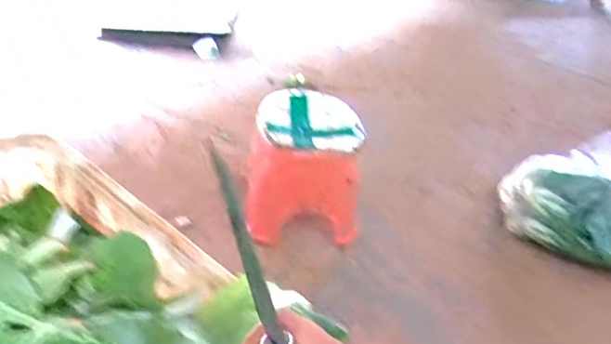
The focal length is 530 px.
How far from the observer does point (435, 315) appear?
42.40 inches

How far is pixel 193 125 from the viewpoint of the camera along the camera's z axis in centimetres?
156.4

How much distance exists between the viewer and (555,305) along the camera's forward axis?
44.32 inches

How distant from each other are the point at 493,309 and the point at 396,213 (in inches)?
13.69

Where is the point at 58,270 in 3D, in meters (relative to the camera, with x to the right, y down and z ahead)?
(-0.302, 0.119, 0.647)

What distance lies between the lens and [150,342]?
1.764 feet

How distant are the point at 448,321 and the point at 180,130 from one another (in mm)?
910

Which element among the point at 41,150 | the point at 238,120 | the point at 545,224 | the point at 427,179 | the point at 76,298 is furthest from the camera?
the point at 238,120

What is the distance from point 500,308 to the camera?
1.119 m

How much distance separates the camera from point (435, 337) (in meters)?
1.037

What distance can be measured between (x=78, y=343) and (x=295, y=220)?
0.680 m

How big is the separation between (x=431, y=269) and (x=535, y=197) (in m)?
0.318

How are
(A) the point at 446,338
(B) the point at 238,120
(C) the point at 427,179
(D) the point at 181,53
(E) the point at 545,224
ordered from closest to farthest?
(A) the point at 446,338
(E) the point at 545,224
(C) the point at 427,179
(B) the point at 238,120
(D) the point at 181,53

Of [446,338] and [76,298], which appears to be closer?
[76,298]

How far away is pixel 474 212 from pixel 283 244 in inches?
22.44

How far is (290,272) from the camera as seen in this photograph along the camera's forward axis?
1.130 m

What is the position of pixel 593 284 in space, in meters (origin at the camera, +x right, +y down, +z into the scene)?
(0.639, 0.248, 1.175)

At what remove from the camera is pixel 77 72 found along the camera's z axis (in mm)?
2067

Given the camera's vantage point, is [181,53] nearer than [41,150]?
No

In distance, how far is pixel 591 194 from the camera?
3.953 feet

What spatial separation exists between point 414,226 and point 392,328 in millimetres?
363

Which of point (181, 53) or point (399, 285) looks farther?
point (181, 53)

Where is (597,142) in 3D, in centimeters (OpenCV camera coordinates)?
(74.9, -7.5, 136.1)
